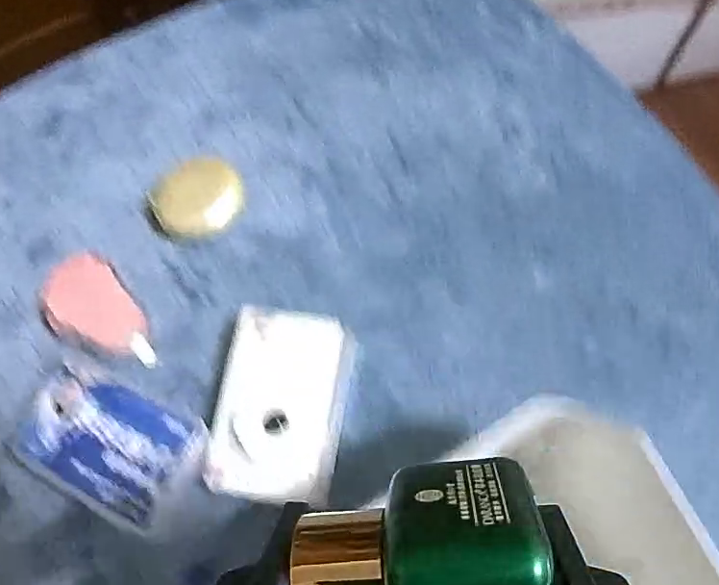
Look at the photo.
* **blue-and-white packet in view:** true
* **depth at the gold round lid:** 32.3 cm
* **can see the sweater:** false
